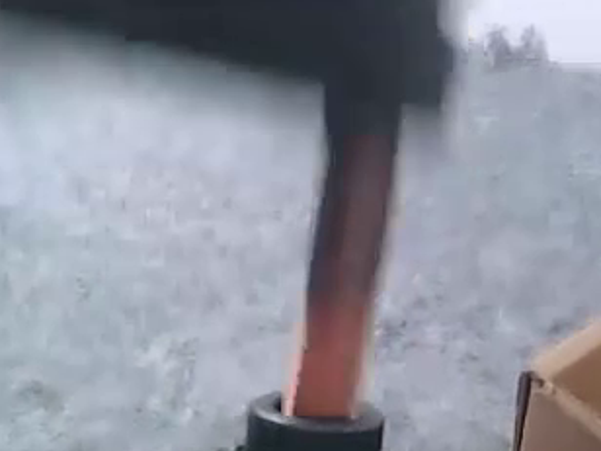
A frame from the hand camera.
<question>Tell me: point (162, 118) or point (317, 446), which is nearer the camera?</question>
<answer>point (317, 446)</answer>
<question>Tell me: point (453, 399) or point (570, 82), which is nearer the camera?</question>
<answer>point (453, 399)</answer>
<question>Tell me: point (213, 377) or point (361, 448), which is nearer the camera?</question>
<answer>point (361, 448)</answer>
<question>camera to point (250, 366) distance pls
Answer in centimetres.</question>
<answer>25.9 centimeters</answer>
